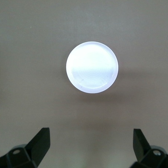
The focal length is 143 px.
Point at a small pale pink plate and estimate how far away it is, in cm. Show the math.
Position in the image: (91, 67)
Edges: (66, 67), (118, 67)
Size in the image = 118 - 66 = 52 px
Real size ≈ 18.3 cm
Distance from the camera = focal length · real size / size in the image = 143 · 18.3 / 52 = 50.3 cm
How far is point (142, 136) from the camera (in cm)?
13.1
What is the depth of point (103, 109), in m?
0.552
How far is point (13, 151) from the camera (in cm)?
12.2
